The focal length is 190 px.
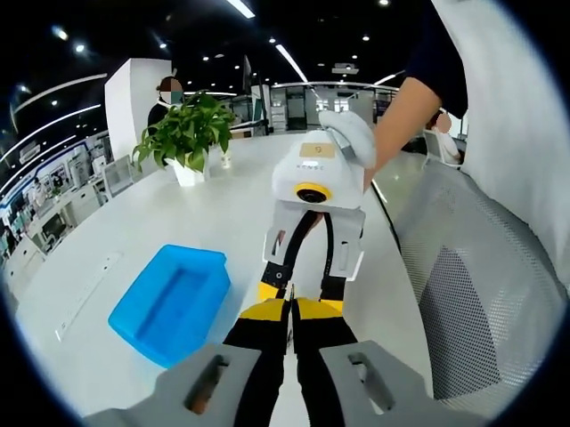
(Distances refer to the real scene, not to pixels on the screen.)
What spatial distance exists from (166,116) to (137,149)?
166 mm

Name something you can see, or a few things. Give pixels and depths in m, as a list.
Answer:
- potted plant [182,134]: 0.478 m

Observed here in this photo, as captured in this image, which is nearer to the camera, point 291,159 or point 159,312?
point 291,159

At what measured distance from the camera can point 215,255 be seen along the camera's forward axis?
234 mm

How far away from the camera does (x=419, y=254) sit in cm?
25.0

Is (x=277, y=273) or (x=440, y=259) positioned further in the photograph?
(x=440, y=259)

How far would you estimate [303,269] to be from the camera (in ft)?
0.887

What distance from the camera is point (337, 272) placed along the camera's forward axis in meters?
0.158

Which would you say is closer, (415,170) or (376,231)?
(376,231)

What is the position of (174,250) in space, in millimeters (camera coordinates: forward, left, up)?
(249, 178, -57)

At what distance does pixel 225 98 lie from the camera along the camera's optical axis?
4.694 m

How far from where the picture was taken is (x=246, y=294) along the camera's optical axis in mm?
235

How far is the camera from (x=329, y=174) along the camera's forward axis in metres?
0.120

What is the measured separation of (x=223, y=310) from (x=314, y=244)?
18.5cm

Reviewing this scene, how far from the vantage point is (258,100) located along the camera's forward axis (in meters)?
1.636

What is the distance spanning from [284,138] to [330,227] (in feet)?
4.582

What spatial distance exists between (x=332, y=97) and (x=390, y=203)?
466.8cm

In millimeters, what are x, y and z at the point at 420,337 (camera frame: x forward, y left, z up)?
(145, -157, -148)
